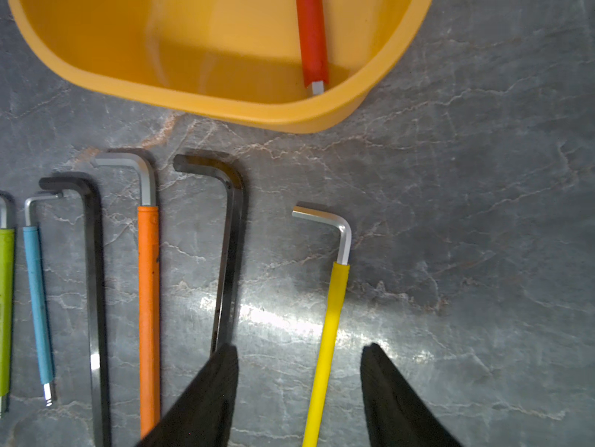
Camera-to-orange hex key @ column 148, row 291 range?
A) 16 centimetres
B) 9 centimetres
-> A
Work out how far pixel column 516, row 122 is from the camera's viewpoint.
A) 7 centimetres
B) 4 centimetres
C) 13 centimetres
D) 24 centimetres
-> C
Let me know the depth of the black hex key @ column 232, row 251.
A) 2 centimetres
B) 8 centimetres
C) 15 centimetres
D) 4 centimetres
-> C
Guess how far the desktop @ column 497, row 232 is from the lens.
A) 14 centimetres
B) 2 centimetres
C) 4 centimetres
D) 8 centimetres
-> A
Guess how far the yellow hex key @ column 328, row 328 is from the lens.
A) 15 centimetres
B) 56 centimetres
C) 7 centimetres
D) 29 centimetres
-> A
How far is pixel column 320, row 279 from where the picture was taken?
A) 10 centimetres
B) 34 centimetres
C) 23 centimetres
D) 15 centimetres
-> D
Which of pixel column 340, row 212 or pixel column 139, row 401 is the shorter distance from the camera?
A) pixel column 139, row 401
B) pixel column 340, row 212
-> B
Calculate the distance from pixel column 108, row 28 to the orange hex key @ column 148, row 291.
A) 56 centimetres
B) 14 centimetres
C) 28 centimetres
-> B
